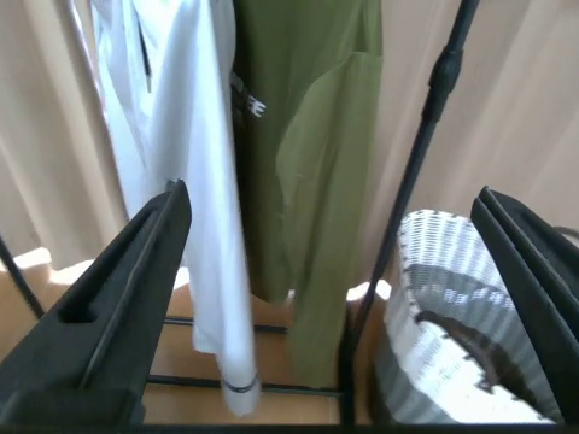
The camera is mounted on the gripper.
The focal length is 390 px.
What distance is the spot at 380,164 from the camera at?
~34.7 inches
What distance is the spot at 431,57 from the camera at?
~28.8 inches
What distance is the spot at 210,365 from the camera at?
~39.4 inches
